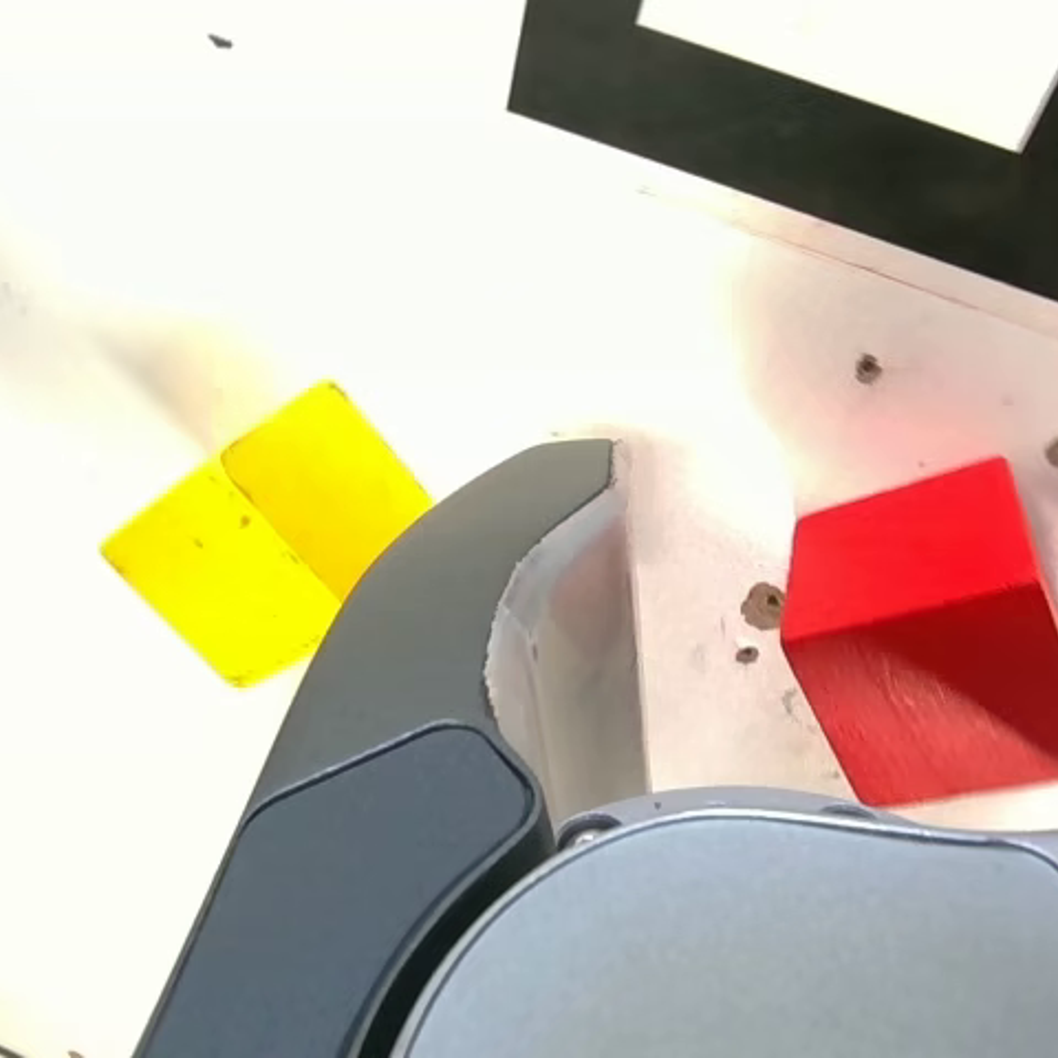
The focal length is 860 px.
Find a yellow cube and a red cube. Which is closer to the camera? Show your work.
Yellow cube: pixel (272, 530), depth ≈ 15.0 cm
Red cube: pixel (937, 635), depth ≈ 12.8 cm
Comparison: 12.8 < 15.0
Closer to the camera: red cube
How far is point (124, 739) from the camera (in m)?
0.264
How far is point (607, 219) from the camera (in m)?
0.149
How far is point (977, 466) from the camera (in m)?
0.154
